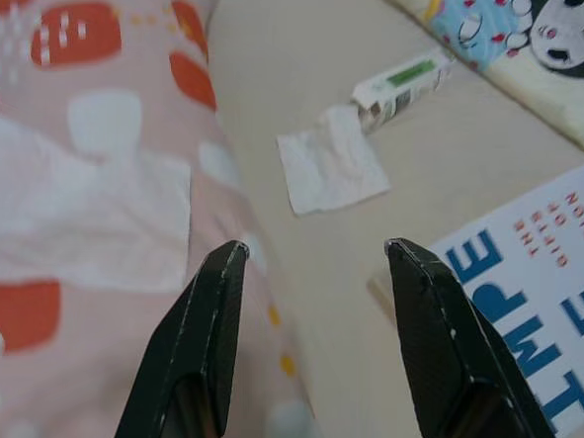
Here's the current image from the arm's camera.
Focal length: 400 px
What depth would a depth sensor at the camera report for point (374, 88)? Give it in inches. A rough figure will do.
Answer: 16
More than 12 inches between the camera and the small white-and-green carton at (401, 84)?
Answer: yep
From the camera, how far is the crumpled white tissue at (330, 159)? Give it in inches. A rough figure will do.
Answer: 15
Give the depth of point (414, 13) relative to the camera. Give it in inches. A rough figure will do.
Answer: 20
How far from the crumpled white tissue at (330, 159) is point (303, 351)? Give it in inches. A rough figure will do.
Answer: 7
